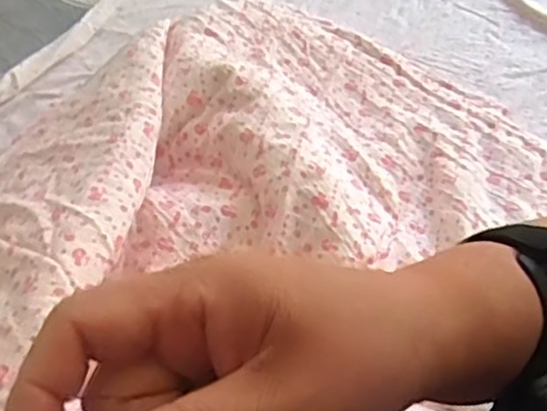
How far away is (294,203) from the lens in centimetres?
67.5

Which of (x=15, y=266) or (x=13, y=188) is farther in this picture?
(x=13, y=188)

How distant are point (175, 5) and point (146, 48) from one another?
29.1 cm

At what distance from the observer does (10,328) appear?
20.96 inches

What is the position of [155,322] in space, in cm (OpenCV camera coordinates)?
(-3.2, 3.2, 20.1)

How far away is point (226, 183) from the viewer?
73.6 centimetres

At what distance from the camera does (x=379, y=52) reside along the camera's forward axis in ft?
2.922

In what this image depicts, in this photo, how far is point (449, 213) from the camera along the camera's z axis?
698 millimetres

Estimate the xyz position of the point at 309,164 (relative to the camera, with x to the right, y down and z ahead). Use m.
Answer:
(0.037, -0.042, 0.692)

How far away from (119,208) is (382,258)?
0.243 meters

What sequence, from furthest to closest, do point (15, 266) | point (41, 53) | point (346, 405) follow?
point (41, 53) > point (15, 266) > point (346, 405)

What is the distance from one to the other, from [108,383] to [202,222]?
480mm

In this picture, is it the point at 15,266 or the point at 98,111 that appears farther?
the point at 98,111

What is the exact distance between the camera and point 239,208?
0.703 meters

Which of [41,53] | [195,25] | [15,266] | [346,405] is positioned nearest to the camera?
[346,405]

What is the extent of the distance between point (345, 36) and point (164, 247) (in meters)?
0.409

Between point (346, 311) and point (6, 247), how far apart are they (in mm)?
473

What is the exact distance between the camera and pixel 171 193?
722 millimetres

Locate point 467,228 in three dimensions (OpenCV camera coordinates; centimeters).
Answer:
(19.3, 2.2, 67.6)

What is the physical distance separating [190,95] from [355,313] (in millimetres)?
599

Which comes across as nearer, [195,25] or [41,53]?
[195,25]

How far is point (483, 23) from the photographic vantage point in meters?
0.970

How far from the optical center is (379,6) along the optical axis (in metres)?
1.037
